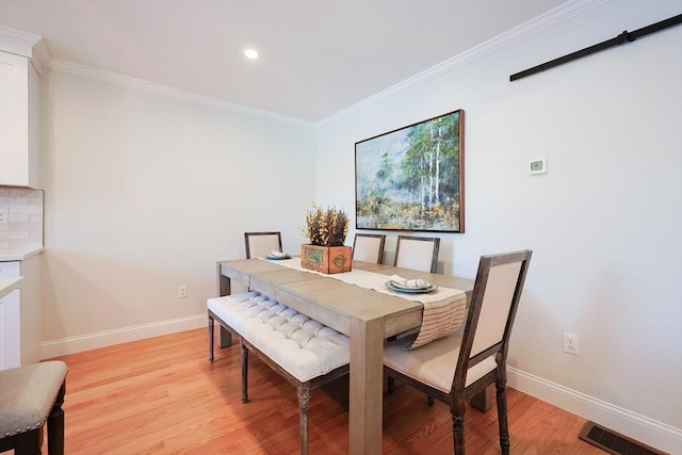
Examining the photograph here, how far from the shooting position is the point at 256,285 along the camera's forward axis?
1966 mm

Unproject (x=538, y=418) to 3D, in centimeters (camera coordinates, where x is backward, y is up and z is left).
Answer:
(-172, -110, -114)

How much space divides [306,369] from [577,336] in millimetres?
1610

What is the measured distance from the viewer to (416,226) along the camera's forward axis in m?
2.65

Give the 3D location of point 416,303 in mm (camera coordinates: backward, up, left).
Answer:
(-1346, -342, -339)

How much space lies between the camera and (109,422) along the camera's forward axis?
1.67 metres

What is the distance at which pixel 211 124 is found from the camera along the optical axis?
10.4ft

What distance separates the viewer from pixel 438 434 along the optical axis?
160 centimetres

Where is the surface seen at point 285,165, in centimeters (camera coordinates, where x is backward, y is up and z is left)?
(-373, 77, 70)

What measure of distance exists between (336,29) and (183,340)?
290 cm

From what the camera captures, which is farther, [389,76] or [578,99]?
[389,76]

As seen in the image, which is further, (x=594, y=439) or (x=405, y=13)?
(x=405, y=13)

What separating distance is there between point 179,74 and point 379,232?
2.35m

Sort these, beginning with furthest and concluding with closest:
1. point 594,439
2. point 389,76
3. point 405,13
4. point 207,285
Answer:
point 207,285
point 389,76
point 405,13
point 594,439

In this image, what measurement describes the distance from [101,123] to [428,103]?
112 inches

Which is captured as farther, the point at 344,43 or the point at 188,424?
the point at 344,43

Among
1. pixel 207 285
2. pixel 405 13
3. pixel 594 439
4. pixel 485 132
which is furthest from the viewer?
pixel 207 285

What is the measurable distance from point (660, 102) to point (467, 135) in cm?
102

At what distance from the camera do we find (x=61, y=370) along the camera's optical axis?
115 cm

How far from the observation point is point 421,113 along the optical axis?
263cm

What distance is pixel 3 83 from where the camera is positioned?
2018 mm

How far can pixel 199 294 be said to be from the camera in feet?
10.2

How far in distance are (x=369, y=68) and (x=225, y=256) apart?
7.75 feet
